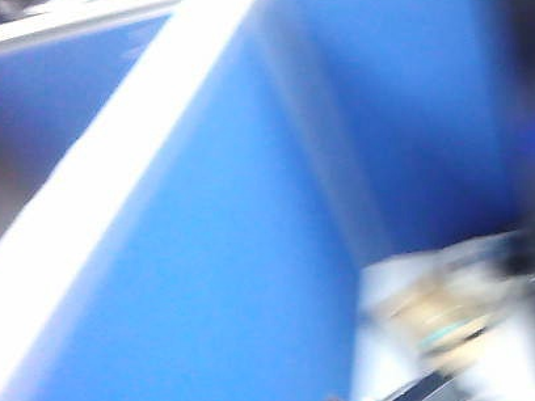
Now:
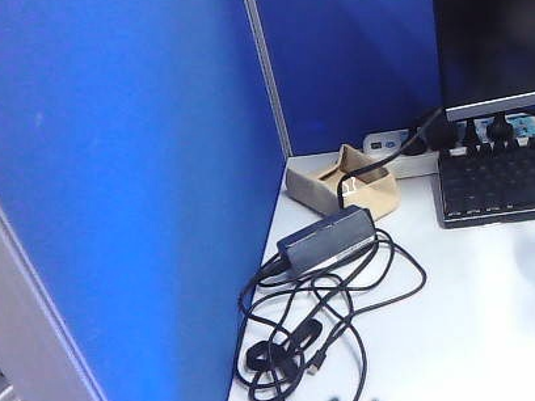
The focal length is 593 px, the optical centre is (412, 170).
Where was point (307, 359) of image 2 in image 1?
out of view
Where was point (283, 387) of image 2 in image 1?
out of view
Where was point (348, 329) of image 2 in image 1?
out of view
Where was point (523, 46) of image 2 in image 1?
out of view
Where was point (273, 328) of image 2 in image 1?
out of view
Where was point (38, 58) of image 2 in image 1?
out of view
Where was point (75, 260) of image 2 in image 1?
out of view
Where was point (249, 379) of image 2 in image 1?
out of view
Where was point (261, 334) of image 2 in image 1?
out of view
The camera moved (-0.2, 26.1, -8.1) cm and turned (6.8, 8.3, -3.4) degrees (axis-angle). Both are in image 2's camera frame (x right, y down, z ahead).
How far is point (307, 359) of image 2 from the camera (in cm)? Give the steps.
Match in image 1: out of view, so can't triangulate
Depth ≈ 58.2 cm
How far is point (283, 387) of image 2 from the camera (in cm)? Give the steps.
Match in image 1: out of view, so can't triangulate
Depth ≈ 55.6 cm
